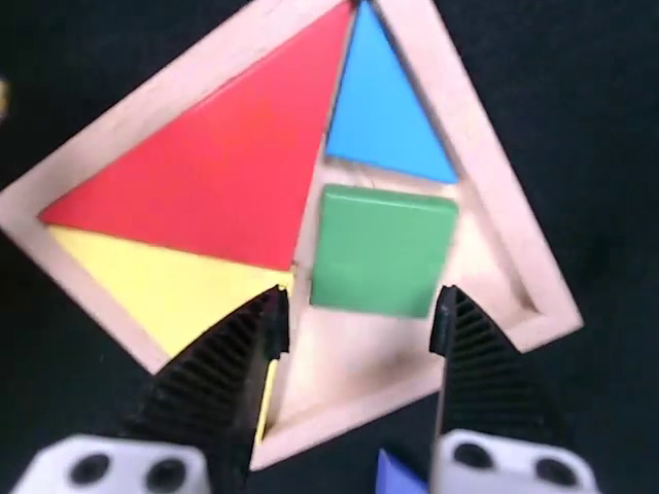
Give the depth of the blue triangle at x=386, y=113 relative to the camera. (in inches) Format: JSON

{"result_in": 4.9}

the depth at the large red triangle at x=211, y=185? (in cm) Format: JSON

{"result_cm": 13.2}

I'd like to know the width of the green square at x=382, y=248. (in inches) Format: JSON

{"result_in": 1.5}

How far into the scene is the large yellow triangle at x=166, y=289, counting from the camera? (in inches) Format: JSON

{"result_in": 5.7}

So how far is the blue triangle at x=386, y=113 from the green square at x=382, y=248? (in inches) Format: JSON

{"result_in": 1.5}

